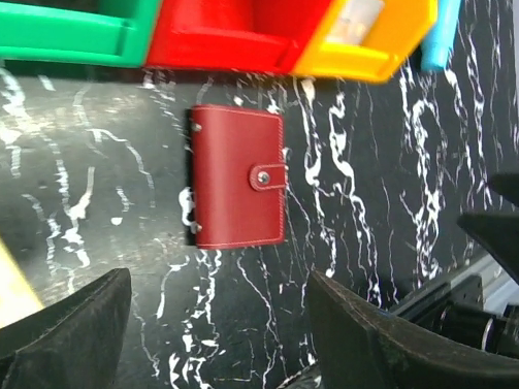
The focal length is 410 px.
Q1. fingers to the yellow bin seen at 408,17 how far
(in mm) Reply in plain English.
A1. The straight-line distance between the gripper tips and the yellow bin seen at 408,17 is 316 mm.

